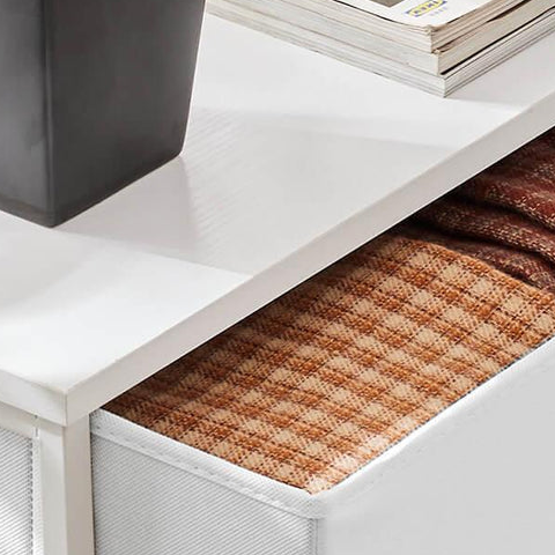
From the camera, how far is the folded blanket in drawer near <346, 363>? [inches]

Close to 60 inches.

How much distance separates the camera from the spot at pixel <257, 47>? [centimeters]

Estimated at 164 centimeters.

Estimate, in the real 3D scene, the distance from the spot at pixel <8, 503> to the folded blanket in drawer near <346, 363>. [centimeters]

About 15 centimeters, straight-line.

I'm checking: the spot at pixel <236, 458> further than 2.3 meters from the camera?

No.

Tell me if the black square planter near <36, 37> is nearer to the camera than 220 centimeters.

Yes.

